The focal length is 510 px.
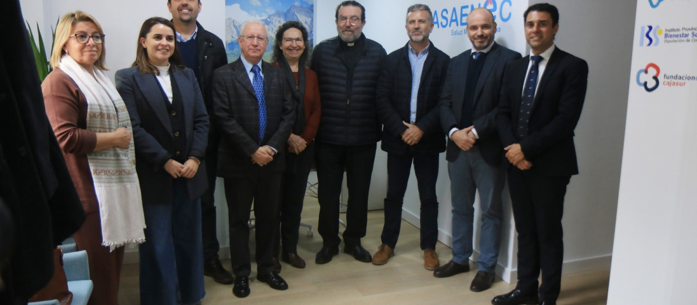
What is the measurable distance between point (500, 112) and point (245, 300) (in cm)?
191

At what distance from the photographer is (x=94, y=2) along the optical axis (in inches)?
127

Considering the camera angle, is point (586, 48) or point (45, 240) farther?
point (586, 48)

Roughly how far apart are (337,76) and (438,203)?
1.45 metres

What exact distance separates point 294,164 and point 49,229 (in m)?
2.42

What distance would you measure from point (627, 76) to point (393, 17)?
7.38 ft

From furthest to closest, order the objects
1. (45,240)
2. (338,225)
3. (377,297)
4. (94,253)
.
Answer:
1. (338,225)
2. (377,297)
3. (94,253)
4. (45,240)

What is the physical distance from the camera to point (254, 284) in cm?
333

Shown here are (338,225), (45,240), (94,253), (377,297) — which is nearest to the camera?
(45,240)

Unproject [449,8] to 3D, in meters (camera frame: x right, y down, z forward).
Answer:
(0.81, -1.16, 4.12)

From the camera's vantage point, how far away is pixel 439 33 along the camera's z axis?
14.1 ft

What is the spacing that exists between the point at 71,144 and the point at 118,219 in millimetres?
419

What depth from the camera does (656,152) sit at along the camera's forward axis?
2309 millimetres

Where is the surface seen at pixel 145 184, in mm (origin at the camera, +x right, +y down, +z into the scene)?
(-1024, 161, 2594)

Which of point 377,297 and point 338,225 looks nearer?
point 377,297

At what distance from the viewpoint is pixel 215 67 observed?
3.25 m

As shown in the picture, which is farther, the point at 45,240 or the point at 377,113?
the point at 377,113

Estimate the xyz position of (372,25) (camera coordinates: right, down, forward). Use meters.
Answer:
(0.26, -1.36, 5.52)

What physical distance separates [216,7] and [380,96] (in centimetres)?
127

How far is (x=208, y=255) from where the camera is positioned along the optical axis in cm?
348

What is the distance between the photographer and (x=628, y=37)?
3463 millimetres

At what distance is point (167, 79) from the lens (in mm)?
2678

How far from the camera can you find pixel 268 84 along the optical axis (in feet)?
10.2
